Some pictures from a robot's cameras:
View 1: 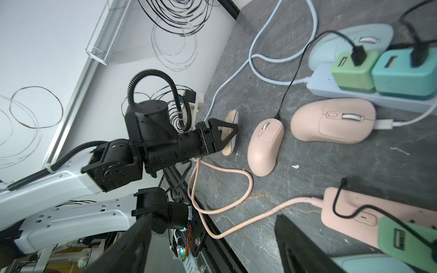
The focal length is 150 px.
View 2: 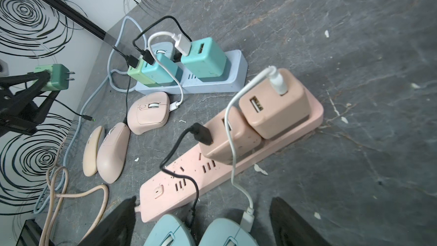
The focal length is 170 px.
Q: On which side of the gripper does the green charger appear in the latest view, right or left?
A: Left
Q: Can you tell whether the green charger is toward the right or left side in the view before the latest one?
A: Right
